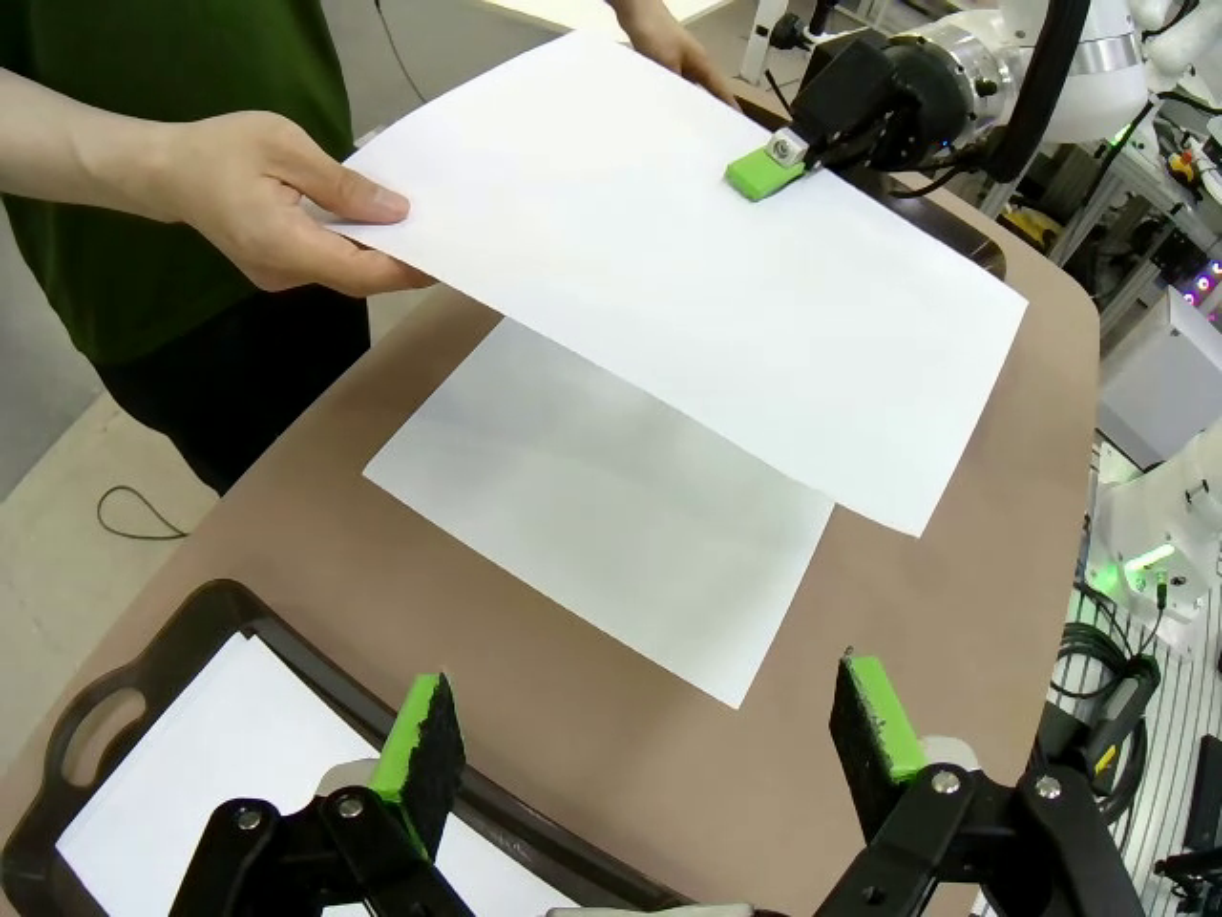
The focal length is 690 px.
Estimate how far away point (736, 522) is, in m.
0.483
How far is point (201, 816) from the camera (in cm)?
32.2
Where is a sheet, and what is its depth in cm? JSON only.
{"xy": [676, 543], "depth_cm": 46.8}
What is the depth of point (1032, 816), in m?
0.083
